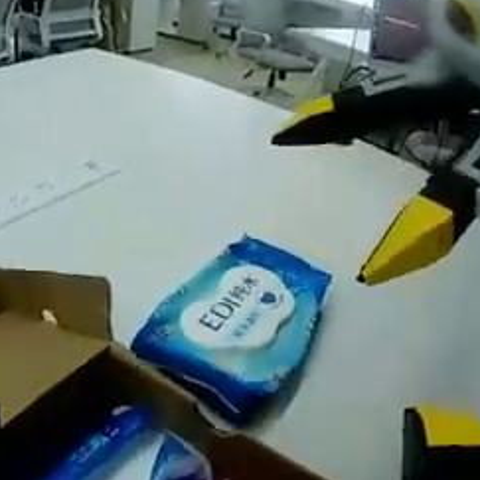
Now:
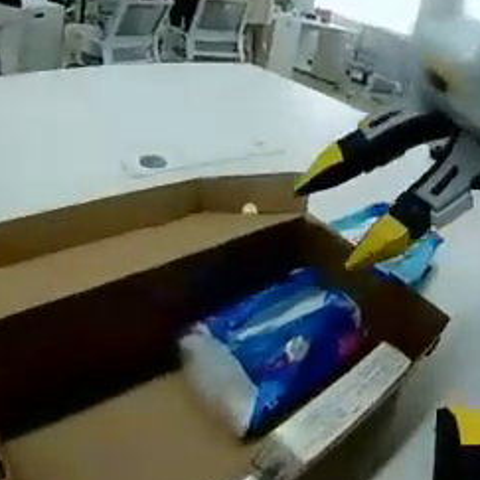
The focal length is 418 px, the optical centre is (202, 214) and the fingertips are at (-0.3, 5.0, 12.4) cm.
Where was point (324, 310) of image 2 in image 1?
out of view
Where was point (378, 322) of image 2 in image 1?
[238, 471]
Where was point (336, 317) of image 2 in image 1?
out of view
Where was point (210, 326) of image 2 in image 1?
out of view
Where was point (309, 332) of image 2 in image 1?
out of view
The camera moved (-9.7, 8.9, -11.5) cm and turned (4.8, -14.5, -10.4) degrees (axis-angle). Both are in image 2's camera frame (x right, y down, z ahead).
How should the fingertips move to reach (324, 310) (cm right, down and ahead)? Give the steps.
In image 1: out of view, so can't triangulate
Estimated depth ≈ 28.7 cm
Right of the camera ≈ 8.8 cm
Down from the camera ≈ 6.9 cm
From the fingertips = (right, down, depth) − fingertips = (8.8, 6.9, 28.7) − (-0.3, 5.0, 12.4) = (9.1, 1.9, 16.3) cm
Between the fingers? no
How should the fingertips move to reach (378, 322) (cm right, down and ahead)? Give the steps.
In image 1: (238, 471)
Lens distortion: too large to triangulate
Estimated depth ≈ 30.4 cm
Right of the camera ≈ 14.0 cm
Down from the camera ≈ 8.6 cm
From the fingertips = (right, down, depth) − fingertips = (14.0, 8.6, 30.4) − (-0.3, 5.0, 12.4) = (14.3, 3.6, 18.0) cm
Between the fingers? no
